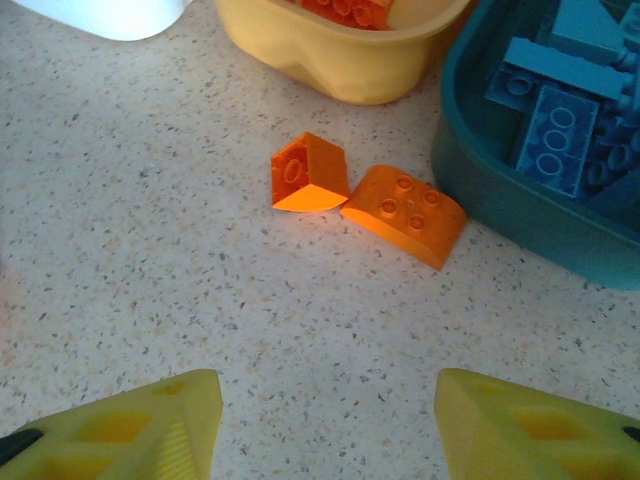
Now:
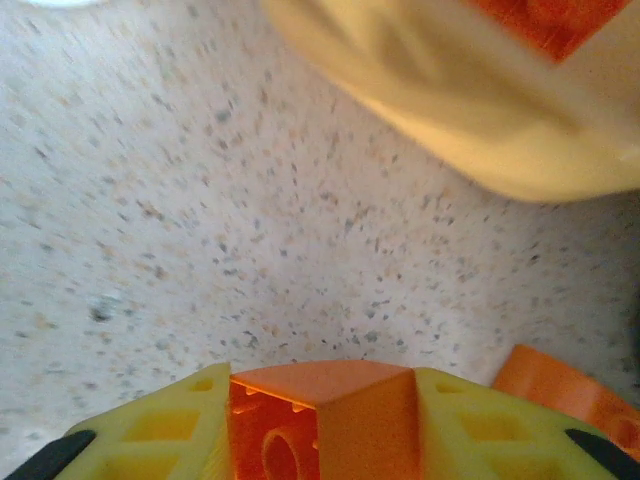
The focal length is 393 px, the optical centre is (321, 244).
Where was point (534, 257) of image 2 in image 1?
[374, 136]
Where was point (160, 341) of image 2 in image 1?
[174, 184]
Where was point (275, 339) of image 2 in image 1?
[233, 180]
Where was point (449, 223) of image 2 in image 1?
[326, 123]
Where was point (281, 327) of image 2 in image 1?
[237, 175]
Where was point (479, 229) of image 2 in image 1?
[343, 125]
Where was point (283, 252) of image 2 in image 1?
[238, 141]
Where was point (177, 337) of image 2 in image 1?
[182, 182]
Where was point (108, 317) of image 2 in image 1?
[147, 175]
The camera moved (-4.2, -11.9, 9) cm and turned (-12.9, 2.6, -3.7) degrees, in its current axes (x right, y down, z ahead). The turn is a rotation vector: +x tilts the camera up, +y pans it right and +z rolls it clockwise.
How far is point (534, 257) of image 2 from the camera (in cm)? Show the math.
In image 1: (374, 136)
Lens distortion: small
With the camera's turn undone = (374, 136) rotated by (12.9, -2.6, 3.7) degrees = (370, 37)
Parallax in y = 37 - 257 = -220 px
Pixels from centre = 37 - 244 = -207 px
Depth = (focal length * move down - pixels from centre * move ahead) / parallax = (393 * (-11.9) - (-207) * 9) / (-220) = (-4676.7 - (-1863)) / (-220) = -2813.7 / (-220) = 12.8 cm
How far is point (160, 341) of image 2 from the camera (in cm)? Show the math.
In image 1: (174, 184)
Lens distortion: small
With the camera's turn undone = (174, 184) rotated by (12.9, -2.6, 3.7) degrees = (150, 75)
Parallax in y = 75 - 341 = -266 px
Pixels from centre = 75 - 244 = -169 px
Depth = (focal length * move down - pixels from centre * move ahead) / parallax = (393 * (-11.9) - (-169) * 9) / (-266) = (-4676.7 - (-1521)) / (-266) = -3155.7 / (-266) = 11.9 cm
